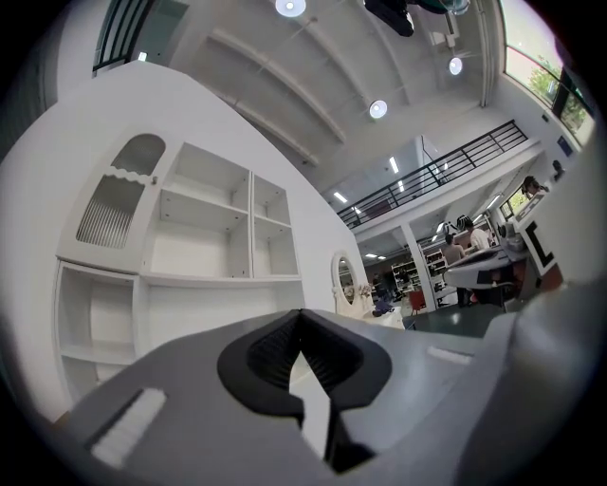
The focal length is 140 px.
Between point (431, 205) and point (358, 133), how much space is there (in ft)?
11.702

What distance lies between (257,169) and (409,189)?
440.1 cm

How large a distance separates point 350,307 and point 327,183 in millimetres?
5104

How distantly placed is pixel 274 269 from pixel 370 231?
3917mm

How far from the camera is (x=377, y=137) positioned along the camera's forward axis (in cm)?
406.9

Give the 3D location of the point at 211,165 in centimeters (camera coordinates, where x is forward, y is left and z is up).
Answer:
(66.8, 48.4, 41.2)

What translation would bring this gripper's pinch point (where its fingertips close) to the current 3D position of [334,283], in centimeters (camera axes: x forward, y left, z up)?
(129.6, -34.9, -39.2)

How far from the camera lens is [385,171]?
483.3cm

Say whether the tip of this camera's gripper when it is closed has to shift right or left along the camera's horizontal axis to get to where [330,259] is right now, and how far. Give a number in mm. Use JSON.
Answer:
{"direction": "right", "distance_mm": 337}

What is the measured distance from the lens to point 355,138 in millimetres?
4446

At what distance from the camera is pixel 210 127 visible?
0.897 m

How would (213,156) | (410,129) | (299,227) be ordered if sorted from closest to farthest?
(213,156) < (299,227) < (410,129)

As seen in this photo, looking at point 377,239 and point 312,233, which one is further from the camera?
point 377,239

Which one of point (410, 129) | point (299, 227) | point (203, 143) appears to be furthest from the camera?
point (410, 129)

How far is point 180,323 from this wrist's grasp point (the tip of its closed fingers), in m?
0.689

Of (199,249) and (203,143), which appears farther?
(203,143)

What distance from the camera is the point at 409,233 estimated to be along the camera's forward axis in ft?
10.578

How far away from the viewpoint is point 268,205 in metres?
1.069

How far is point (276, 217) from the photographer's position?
0.976m

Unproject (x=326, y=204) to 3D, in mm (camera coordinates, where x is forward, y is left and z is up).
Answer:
(2113, -414, 539)

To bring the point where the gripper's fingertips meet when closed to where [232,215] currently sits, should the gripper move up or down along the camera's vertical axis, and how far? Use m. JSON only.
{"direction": "up", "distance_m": 0.169}

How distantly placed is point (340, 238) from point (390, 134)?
4855 millimetres

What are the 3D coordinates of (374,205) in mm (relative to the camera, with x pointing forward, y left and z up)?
(4090, -2325, 1074)

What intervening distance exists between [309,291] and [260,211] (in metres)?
0.742

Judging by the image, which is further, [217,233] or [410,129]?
[410,129]

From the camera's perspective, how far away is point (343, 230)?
222.9 centimetres

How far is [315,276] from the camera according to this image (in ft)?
4.060
